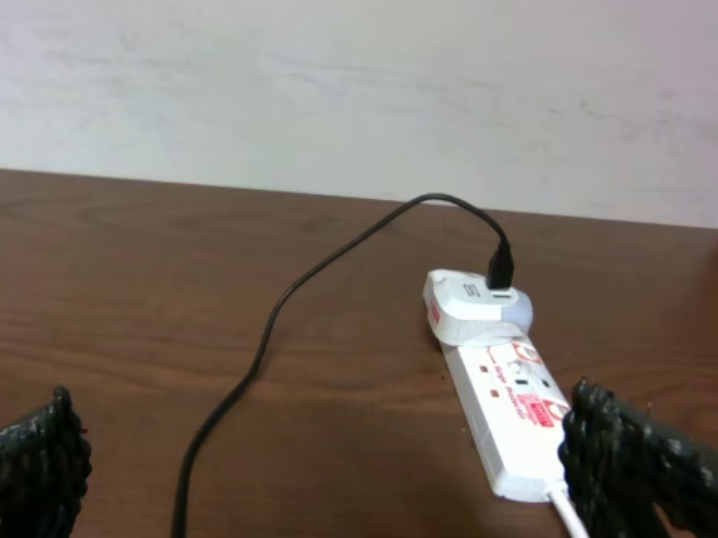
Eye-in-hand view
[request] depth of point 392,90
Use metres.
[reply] 0.568 metres
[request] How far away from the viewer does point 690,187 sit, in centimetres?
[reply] 66.3 centimetres
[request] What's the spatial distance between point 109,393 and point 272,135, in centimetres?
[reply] 37.2 centimetres
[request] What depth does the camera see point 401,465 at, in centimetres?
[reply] 29.6 centimetres
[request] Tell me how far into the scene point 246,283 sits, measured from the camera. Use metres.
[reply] 0.440 metres
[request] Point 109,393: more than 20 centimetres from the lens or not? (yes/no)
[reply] yes
